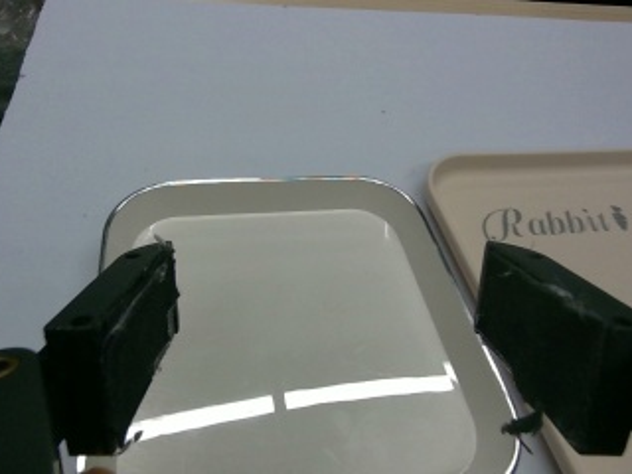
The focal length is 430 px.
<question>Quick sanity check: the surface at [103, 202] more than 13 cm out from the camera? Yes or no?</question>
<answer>yes</answer>
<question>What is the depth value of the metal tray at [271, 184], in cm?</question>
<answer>21.9 cm</answer>
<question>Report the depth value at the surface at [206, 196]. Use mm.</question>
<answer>209 mm</answer>
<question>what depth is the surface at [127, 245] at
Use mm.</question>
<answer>191 mm</answer>
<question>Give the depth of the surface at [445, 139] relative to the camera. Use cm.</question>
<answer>28.9 cm</answer>
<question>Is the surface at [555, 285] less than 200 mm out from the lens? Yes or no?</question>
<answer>yes</answer>
